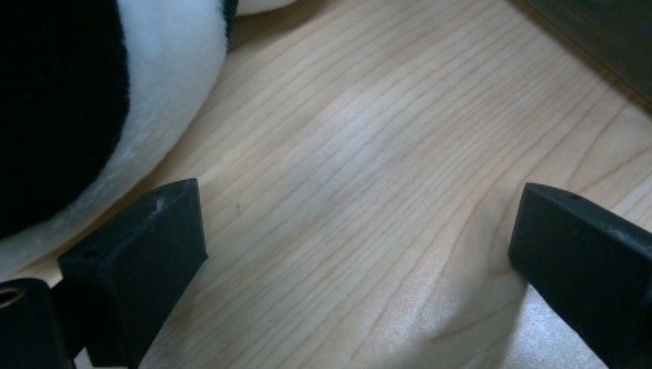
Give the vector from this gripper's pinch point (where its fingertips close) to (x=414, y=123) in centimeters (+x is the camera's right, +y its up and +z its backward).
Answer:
(2.1, 2.9, -0.3)

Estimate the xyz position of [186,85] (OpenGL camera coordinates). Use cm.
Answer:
(-3.0, 2.1, -7.1)

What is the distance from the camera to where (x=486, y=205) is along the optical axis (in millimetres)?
104

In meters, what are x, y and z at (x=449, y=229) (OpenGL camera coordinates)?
(0.037, -0.014, -0.100)

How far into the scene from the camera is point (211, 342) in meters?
0.087

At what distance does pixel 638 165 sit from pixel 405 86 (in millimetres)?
82

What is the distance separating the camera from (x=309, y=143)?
11.3 cm

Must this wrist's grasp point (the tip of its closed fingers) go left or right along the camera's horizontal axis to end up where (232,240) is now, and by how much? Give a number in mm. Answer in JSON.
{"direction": "left", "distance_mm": 37}

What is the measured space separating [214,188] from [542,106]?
4.67 inches

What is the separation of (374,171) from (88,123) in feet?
0.254

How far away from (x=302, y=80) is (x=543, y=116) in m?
0.088

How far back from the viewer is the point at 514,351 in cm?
8.6

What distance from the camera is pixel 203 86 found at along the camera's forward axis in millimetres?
73

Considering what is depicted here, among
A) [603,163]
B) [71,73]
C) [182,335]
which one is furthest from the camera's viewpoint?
[603,163]

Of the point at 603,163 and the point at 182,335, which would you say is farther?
the point at 603,163

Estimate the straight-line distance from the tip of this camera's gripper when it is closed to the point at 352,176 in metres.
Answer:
0.012

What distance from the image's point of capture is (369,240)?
9.9 cm

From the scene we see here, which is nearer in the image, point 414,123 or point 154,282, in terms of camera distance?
point 154,282

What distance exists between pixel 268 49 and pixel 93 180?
0.089 meters

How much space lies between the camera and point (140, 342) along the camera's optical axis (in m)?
0.063

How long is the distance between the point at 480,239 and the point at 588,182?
0.044 meters

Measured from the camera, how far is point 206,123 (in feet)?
0.381

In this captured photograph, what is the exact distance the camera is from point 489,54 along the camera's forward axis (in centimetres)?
13.1

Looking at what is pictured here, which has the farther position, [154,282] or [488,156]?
[488,156]

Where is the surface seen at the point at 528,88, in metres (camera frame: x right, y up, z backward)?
(0.076, 0.036, -0.124)

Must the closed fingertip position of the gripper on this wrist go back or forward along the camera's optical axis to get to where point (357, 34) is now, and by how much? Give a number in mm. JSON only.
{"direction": "forward", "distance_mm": 22}

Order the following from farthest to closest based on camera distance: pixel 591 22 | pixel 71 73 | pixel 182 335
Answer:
pixel 591 22 → pixel 182 335 → pixel 71 73
